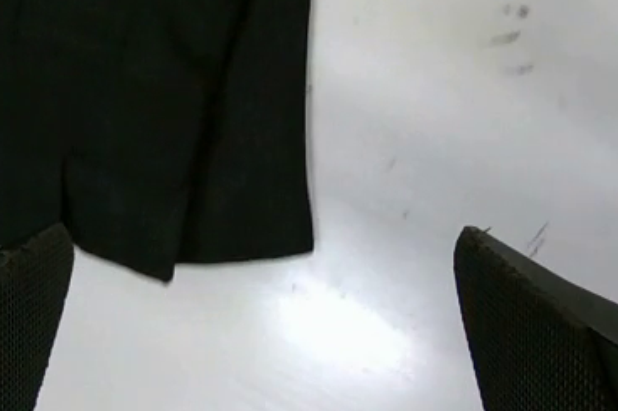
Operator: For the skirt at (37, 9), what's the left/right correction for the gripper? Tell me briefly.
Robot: Something like 8.9 centimetres left.
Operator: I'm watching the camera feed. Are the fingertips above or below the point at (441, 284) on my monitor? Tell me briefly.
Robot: In the picture, the fingertips are above the point at (441, 284).
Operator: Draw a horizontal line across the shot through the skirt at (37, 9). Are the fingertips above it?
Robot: No.
